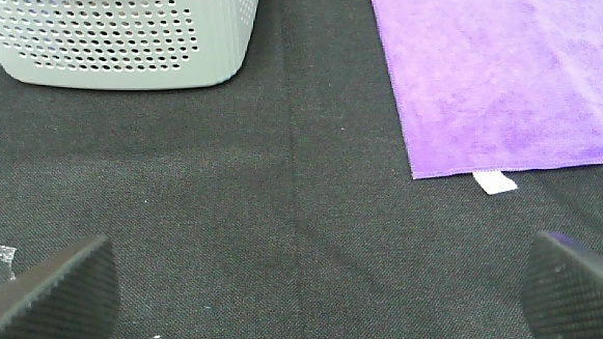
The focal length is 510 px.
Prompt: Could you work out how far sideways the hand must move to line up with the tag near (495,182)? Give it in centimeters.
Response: Around 15.0 centimeters to the right.

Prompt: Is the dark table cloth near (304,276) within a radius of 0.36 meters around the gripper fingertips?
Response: yes

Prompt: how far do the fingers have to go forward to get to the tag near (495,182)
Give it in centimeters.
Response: Approximately 28.6 centimeters.

